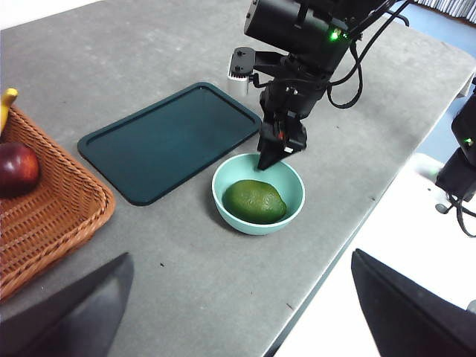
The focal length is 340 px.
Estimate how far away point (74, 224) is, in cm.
42.3
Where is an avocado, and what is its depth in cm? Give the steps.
Pixel: (254, 201)
Edge pixels: (224, 195), (286, 209)
Span in the image = √((286 − 224)² + (209 − 195)²) = 64 px
Actual span ≈ 8.5 cm
Distance from the camera = focal length × actual span ÷ span in the image = 340 × 8.5 ÷ 64 = 45.2 cm
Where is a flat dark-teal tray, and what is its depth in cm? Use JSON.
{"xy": [149, 149], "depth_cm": 52.4}
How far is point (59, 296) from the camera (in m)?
0.090
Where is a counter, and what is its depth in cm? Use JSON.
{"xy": [187, 291], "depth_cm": 39.3}
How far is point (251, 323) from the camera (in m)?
0.379
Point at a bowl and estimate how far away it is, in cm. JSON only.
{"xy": [291, 212], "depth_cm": 44.0}
